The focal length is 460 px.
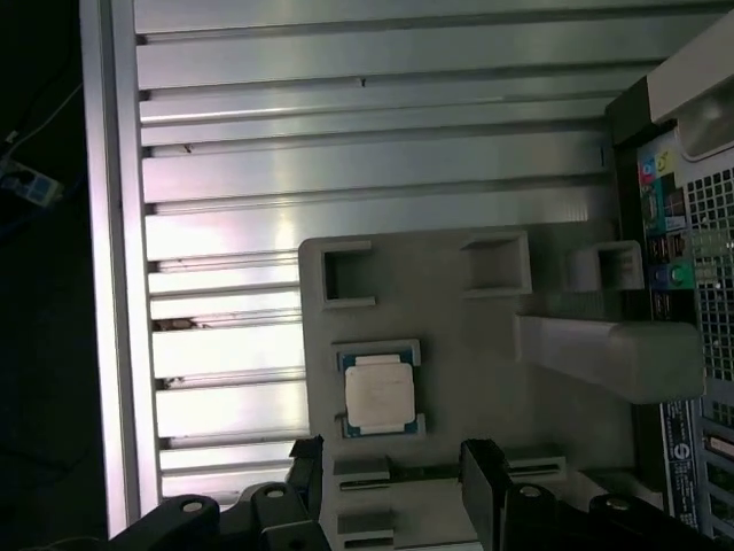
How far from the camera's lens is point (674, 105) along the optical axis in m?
0.244

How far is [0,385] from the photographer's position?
3.586 ft

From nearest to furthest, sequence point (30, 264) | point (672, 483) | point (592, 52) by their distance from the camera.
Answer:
1. point (672, 483)
2. point (592, 52)
3. point (30, 264)

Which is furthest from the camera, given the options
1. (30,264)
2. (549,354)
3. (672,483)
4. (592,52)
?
(30,264)

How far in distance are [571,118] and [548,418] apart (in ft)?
0.687

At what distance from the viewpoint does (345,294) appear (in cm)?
30.4

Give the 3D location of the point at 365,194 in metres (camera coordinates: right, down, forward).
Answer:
(-0.001, -0.060, 0.315)

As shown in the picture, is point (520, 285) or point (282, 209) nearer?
point (520, 285)

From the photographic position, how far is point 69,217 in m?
1.113

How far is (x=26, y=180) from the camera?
110.2 centimetres

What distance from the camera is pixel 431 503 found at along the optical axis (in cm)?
30.1

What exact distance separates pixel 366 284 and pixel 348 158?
0.088m

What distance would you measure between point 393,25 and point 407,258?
0.550 feet

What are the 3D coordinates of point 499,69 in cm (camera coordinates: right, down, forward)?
(9.4, -15.0, 32.0)

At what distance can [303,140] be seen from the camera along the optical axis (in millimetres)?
315

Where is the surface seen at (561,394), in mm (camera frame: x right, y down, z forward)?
(132, 77, 305)

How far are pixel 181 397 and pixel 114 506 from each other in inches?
3.32

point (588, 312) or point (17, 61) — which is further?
point (17, 61)

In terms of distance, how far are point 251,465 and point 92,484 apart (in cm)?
105.7

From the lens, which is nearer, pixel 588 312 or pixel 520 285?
pixel 520 285

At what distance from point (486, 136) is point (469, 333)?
138mm

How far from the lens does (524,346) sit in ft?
0.972

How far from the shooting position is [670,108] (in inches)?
9.77
